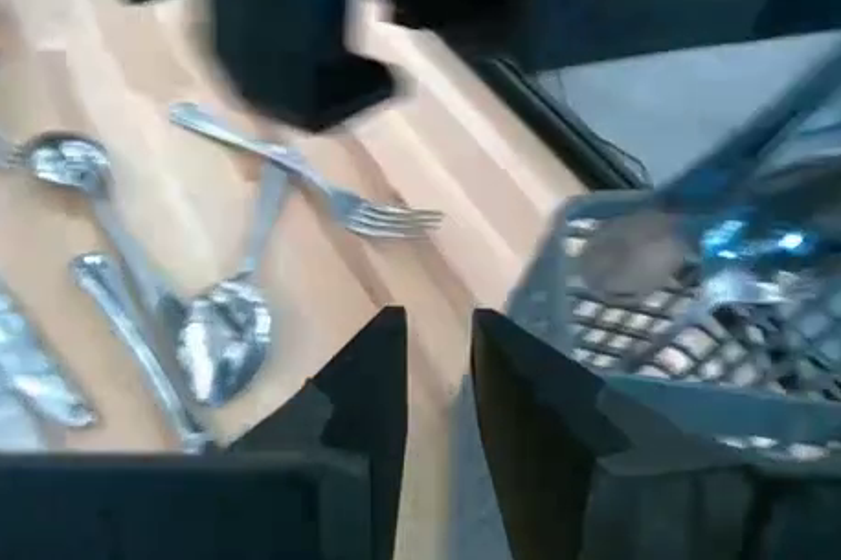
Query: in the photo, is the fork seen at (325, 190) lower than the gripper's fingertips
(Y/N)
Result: N
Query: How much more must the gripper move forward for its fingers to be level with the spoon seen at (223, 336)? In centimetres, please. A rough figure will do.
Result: 15 centimetres
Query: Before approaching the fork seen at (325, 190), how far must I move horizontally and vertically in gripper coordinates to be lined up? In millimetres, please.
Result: 49 millimetres left, 50 millimetres down
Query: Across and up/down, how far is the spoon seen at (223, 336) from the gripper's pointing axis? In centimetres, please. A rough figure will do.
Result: 9 centimetres left, 9 centimetres down
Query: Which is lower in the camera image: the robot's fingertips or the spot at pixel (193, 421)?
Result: the spot at pixel (193, 421)
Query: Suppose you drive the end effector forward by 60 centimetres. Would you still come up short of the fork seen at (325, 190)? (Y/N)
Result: N
